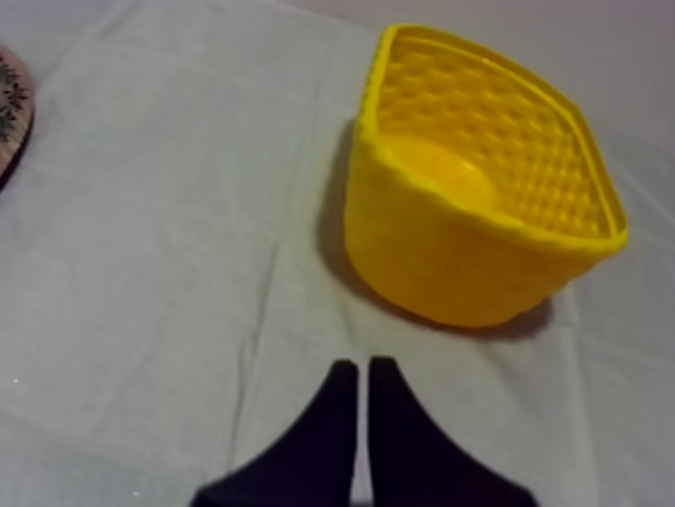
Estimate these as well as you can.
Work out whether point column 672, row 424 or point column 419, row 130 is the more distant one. point column 419, row 130
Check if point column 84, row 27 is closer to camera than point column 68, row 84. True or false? False.
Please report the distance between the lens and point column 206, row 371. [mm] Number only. 282
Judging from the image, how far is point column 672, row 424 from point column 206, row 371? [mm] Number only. 366
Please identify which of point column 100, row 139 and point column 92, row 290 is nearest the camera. point column 92, row 290
